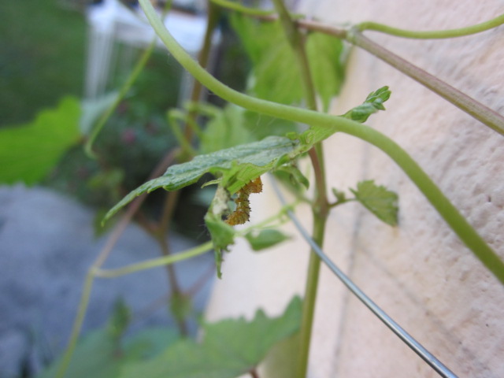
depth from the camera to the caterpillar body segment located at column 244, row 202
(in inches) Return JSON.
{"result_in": 6.2}
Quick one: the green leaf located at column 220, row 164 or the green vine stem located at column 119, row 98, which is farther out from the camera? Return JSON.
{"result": "green vine stem"}
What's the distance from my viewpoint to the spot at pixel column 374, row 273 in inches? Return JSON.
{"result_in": 8.4}
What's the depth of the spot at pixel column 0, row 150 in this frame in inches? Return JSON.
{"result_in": 14.7}
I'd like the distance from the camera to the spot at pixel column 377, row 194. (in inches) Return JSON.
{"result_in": 7.9}
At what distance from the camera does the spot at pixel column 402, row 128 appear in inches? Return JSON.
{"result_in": 8.2}
